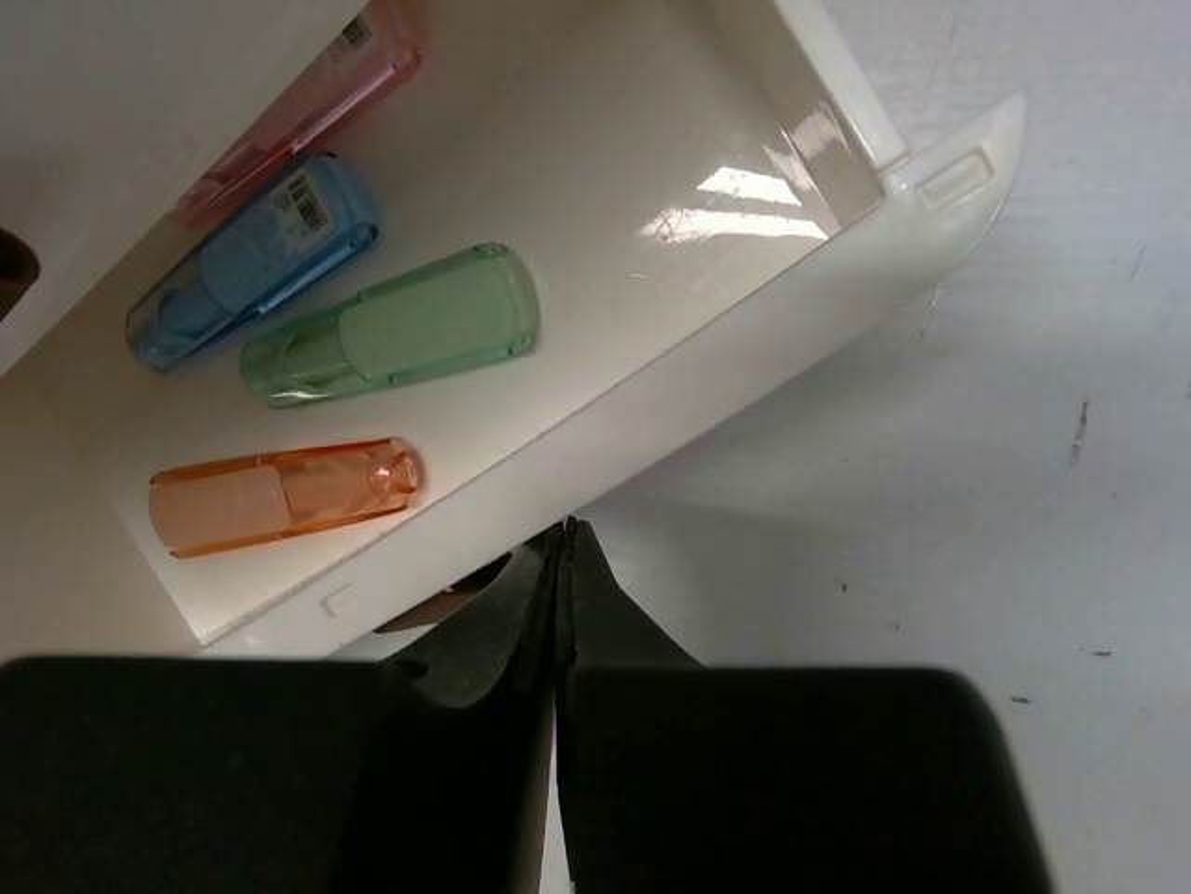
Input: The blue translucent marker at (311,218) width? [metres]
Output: 0.025
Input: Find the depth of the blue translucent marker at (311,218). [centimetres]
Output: 17.8
